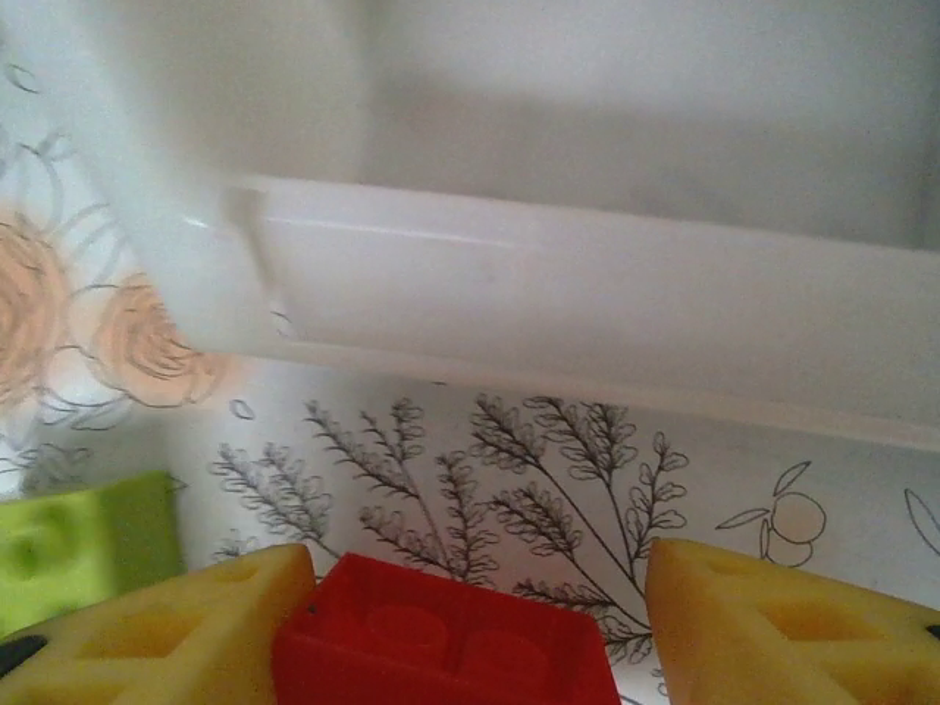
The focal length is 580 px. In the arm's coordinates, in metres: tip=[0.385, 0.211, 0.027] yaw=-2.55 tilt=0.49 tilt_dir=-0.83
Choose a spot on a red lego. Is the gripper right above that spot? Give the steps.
Red lego: at (441, 646)
Where the gripper would land: (481, 570)
Offset right in the image ≈ -0.006 m
Offset up in the image ≈ -0.007 m
Image right, in the arm's axes = (cos(yaw), sin(yaw)) = (cos(-2.55), sin(-2.55)) = (-0.830, -0.558)
Image up, in the arm's axes = (-sin(yaw), cos(yaw)) = (0.558, -0.830)
Move = offset right · image right + offset up · image up = -0.006 · (-0.830, -0.558) + (-0.007) · (0.558, -0.830) = (0.001, 0.009) m
Target = tip + move = (0.385, 0.211) + (0.001, 0.009) = (0.386, 0.220) m
Distance to move = √(0.001² + 0.009²) = 0.009 m
Lined up (within 0.02 m)? 0.009 < 0.02, so yes
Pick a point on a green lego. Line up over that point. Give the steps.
Green lego: at (88, 544)
Where the gripper would land: (481, 570)
Offset right in the image ≈ -0.062 m
Offset up in the image ≈ 0.006 m
Image right, in the arm's axes = (cos(yaw), sin(yaw)) = (cos(-2.55), sin(-2.55)) = (-0.830, -0.558)
Image up, in the arm's axes = (-sin(yaw), cos(yaw)) = (0.558, -0.830)
Move = offset right · image right + offset up · image up = -0.062 · (-0.830, -0.558) + 0.006 · (0.558, -0.830) = (0.055, 0.030) m
Target = tip + move = (0.385, 0.211) + (0.055, 0.030) = (0.440, 0.241) m
Distance to move = √(0.055² + 0.030²) = 0.063 m
Already lined up (within 0.02 m)? 0.063 ≥ 0.02, so no
